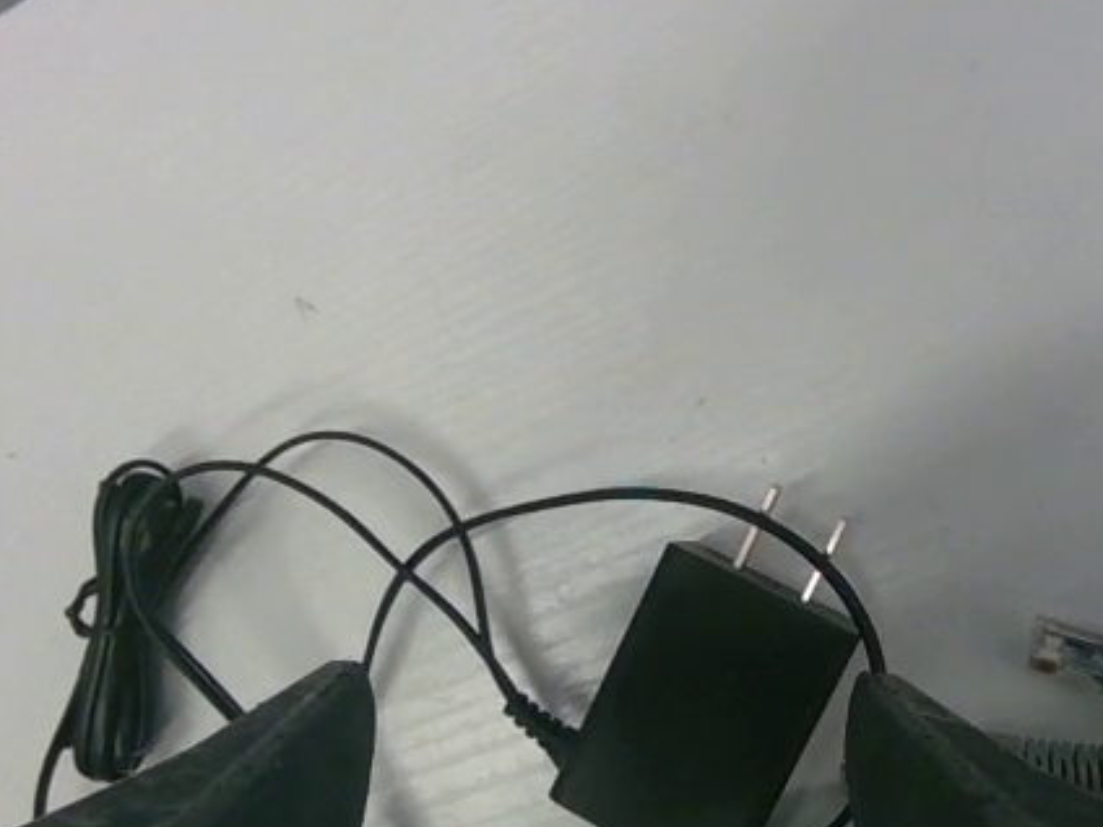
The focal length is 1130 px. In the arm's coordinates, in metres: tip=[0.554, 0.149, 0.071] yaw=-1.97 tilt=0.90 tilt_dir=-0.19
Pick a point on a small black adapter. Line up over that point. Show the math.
Small black adapter: at (732, 654)
Where the gripper would land: (668, 660)
Error right in the image ≈ 0.010 m
Error up in the image ≈ 0.001 m
Image right, in the arm's axes = (cos(yaw), sin(yaw)) = (cos(-1.97), sin(-1.97)) = (-0.389, -0.921)
Image up, in the arm's axes = (-sin(yaw), cos(yaw)) = (0.921, -0.389)
Move = error right × image right + error up × image up = 0.010 × (-0.389, -0.921) + 0.001 × (0.921, -0.389) = (-0.003, -0.010) m
Goal = tip + move = (0.554, 0.149) + (-0.003, -0.010) = (0.551, 0.139) m
Distance to move = √((-0.003)² + (-0.010)²) = 0.010 m
Lined up before moving (within 0.02 m)? 0.010 < 0.02, so yes
